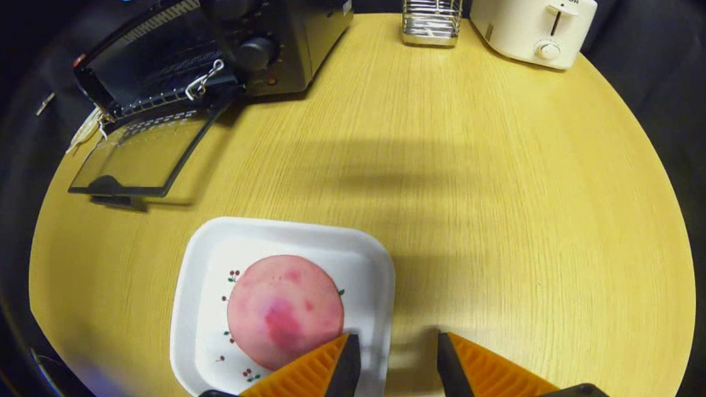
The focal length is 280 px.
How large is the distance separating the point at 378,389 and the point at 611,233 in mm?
218

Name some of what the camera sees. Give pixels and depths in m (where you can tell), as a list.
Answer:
- wire rack [174,102]
- food [285,309]
- round tabletop [511,191]: 0.181 m
- cream pop-up toaster [532,17]
- square white plate [210,269]: 0.187 m
- small wire basket [430,17]

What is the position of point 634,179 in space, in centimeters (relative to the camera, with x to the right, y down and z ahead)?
(26.8, -3.4, 16.7)

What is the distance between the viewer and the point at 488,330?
13.9 centimetres

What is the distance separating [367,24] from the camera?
0.382m

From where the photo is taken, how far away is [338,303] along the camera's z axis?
0.158 metres

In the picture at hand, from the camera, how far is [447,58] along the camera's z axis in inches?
11.23

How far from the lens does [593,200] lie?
16.6 centimetres

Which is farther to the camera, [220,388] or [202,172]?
[202,172]

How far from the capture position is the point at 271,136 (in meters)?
0.245

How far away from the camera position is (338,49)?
327 mm

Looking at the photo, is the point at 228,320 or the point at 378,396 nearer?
the point at 378,396

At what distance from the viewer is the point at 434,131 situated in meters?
0.220

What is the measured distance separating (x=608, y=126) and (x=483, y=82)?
0.159 m

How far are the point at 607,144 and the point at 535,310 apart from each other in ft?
0.706

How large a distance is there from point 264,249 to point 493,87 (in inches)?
10.96

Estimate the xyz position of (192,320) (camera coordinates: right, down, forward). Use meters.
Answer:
(-0.125, 0.097, 0.164)

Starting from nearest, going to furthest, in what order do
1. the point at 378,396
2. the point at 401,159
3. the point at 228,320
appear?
the point at 378,396, the point at 228,320, the point at 401,159
